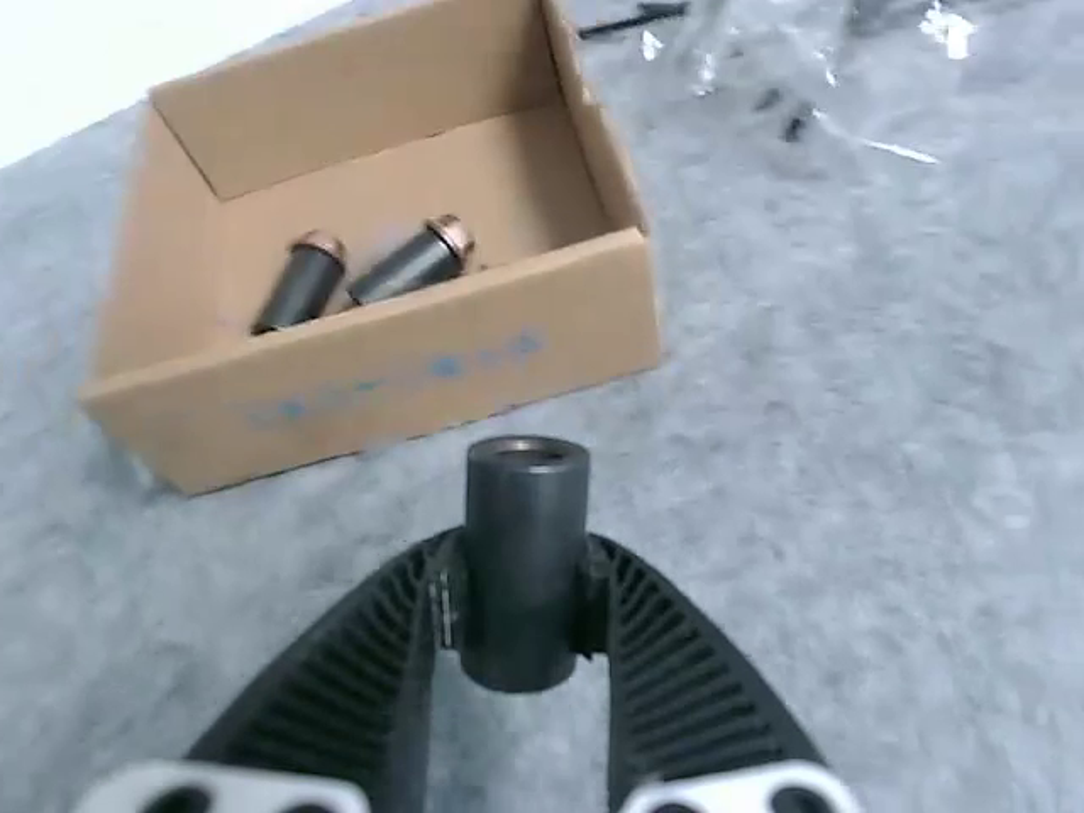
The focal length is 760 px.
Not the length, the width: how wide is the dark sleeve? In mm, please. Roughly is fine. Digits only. 19
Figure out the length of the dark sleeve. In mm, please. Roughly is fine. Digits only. 38
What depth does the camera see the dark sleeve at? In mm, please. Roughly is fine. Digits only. 107
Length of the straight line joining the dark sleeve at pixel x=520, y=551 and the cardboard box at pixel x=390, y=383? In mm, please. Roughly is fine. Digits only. 111
